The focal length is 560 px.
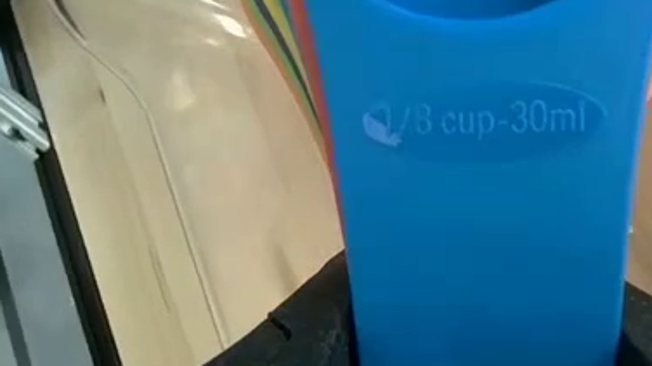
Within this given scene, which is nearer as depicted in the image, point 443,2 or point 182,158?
point 443,2

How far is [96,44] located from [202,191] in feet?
0.40

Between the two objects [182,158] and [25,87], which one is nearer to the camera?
[182,158]

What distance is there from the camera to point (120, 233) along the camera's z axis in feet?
1.07

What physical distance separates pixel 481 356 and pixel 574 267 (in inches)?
0.72

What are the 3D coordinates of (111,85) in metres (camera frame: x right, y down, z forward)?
(-0.119, -0.055, 0.335)

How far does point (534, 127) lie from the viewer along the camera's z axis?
63mm

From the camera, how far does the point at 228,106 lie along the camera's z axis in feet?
0.93

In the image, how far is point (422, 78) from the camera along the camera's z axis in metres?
0.07

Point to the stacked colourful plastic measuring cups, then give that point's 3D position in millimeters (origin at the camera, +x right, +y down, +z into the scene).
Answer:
[486, 65], at (18, -14, 63)

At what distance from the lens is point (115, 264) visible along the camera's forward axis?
0.33 m

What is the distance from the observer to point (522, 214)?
0.07 metres

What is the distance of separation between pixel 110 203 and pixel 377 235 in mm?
288

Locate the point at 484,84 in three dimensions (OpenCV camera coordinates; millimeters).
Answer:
(18, -11, 63)

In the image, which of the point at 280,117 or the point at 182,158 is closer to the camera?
the point at 280,117

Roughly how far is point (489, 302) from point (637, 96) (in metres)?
0.03

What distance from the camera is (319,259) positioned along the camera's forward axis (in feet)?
0.82

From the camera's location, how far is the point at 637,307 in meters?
0.07
